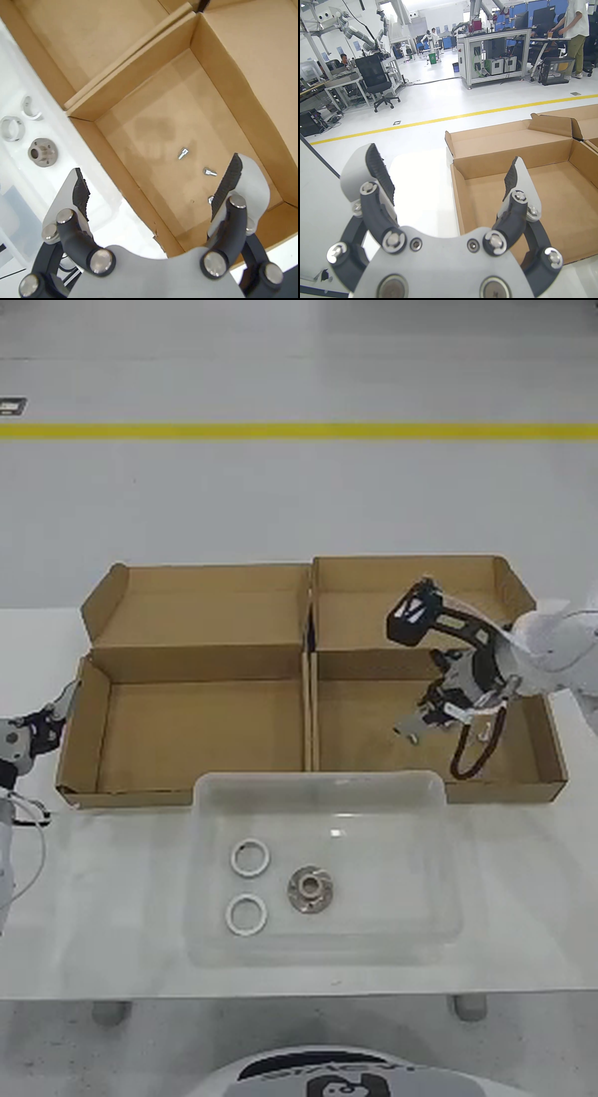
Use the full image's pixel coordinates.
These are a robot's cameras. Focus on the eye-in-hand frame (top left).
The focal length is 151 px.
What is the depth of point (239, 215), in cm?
7.2
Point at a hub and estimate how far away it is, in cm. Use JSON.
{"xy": [42, 152], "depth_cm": 26.2}
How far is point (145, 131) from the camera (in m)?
0.26
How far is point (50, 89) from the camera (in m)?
0.20
